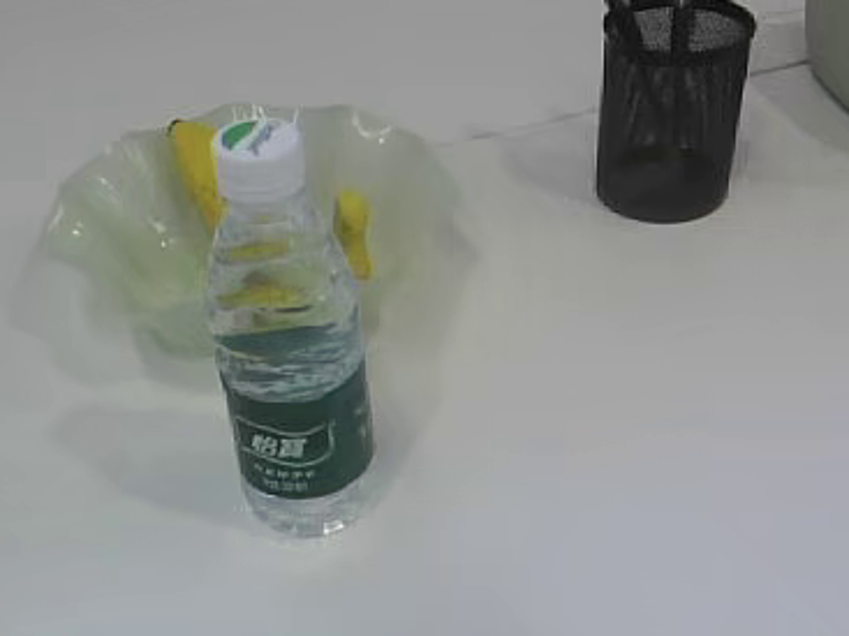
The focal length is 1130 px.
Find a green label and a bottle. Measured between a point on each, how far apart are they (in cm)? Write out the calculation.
Green label: pixel (301, 449), depth ≈ 45.4 cm
Bottle: pixel (281, 287), depth ≈ 41.0 cm
Difference in the image plane ≈ 5.9 cm
Depth difference = 45.4 - 41.0 = 4.4 cm
Distance = √(difference in the image plane² + depth difference²) = √(5.9² + 4.4²) = 7.4 cm
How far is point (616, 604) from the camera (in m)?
0.461
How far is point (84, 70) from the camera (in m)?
0.852
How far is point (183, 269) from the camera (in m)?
0.644
